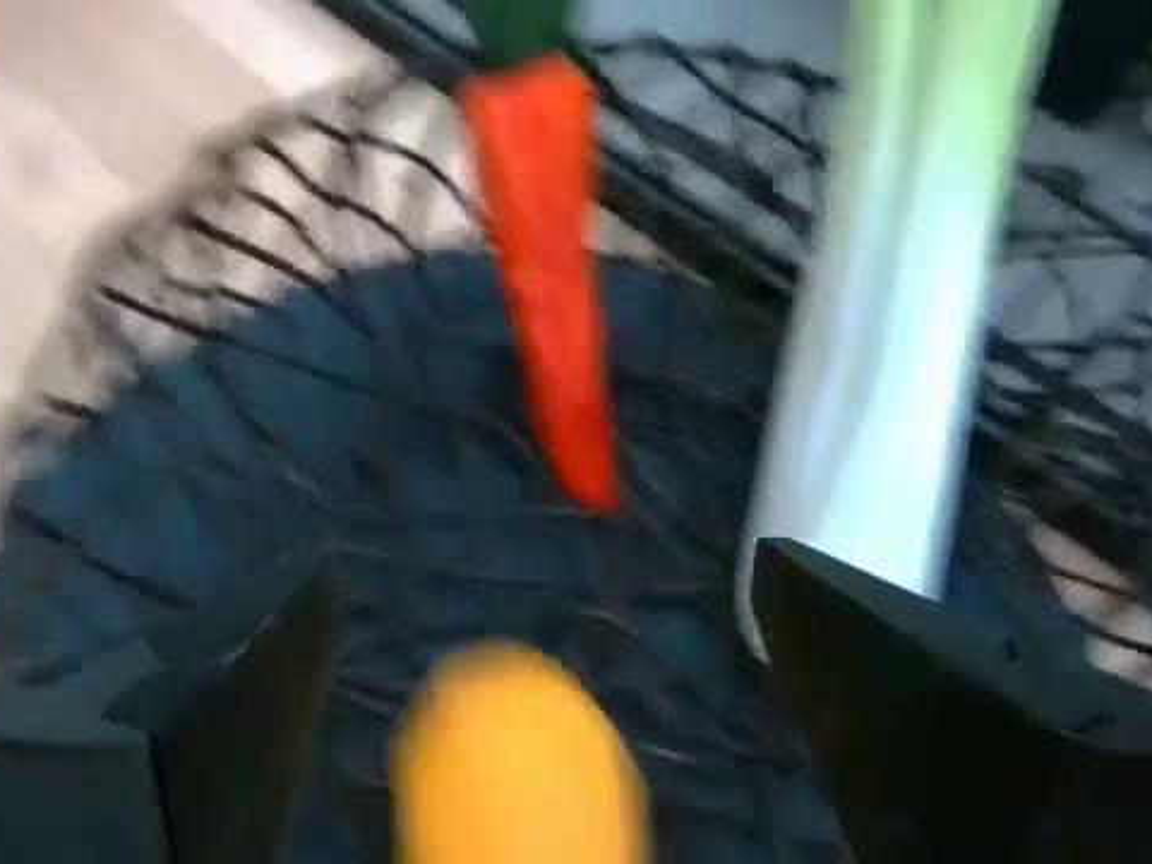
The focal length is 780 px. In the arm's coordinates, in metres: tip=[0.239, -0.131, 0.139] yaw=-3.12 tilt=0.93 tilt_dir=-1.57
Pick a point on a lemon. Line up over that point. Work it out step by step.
Lemon: at (514, 766)
Spot straight below the gripper: (499, 719)
Offset right in the picture: about 0.004 m
Offset up in the picture: about -0.011 m
Picture right, in the arm's axes = (cos(yaw), sin(yaw)) = (cos(-3.12), sin(-3.12)) = (-1.000, -0.022)
Picture up, in the arm's axes = (-sin(yaw), cos(yaw)) = (0.022, -1.000)
Move = offset right * picture right + offset up * picture up = 0.004 * (-1.000, -0.022) + (-0.011) * (0.022, -1.000) = (-0.004, 0.011) m
Goal = tip + move = (0.239, -0.131) + (-0.004, 0.011) = (0.235, -0.120) m
Distance to move = sqrt((-0.004)^2 + 0.011^2) = 0.012 m
Lined up already (within 0.02 m)? 0.012 < 0.02, so yes
